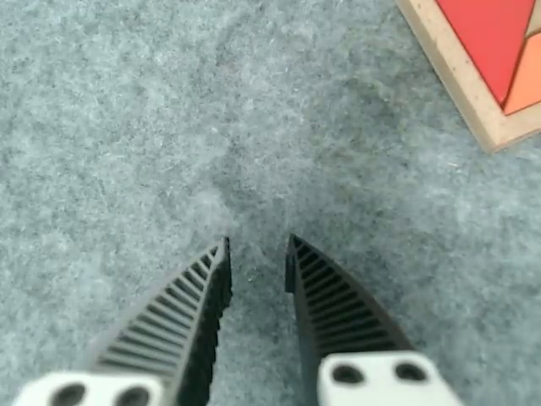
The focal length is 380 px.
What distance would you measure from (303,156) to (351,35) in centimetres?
5.6

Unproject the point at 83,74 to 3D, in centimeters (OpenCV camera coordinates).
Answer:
(-8.2, -5.9, 17.4)

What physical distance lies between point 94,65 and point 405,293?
0.166 m

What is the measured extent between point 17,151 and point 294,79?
0.417 feet

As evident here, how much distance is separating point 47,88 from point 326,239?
142 millimetres

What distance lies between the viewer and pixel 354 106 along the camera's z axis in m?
0.160

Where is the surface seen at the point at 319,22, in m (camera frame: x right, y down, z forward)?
(0.023, -0.079, 0.166)

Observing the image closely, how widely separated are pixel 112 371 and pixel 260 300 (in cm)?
7.9

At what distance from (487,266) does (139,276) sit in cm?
13.8

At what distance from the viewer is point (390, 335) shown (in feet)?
0.288

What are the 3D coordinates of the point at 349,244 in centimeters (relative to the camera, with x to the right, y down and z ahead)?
(3.4, 1.6, 15.3)

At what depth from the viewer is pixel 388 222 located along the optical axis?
0.502 ft

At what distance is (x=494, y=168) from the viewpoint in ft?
0.496

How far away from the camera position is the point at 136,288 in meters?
0.156

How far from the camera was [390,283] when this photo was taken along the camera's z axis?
5.90 inches

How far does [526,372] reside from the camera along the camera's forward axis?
5.58 inches

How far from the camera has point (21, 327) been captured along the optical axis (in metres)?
0.160

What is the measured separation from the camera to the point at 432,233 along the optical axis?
0.151m
